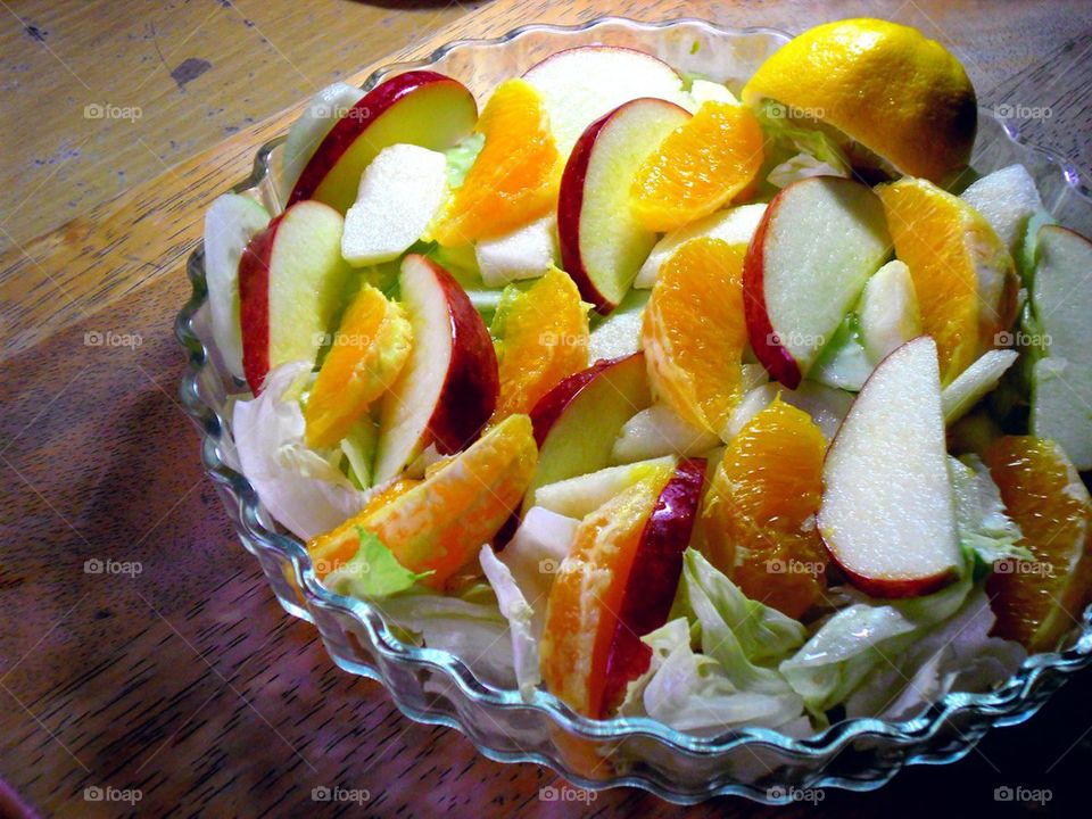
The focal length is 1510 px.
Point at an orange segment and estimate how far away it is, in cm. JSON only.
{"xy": [594, 596], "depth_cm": 36.0}
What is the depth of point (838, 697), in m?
0.37
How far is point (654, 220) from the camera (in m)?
0.45
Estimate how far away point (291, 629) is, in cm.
42.7
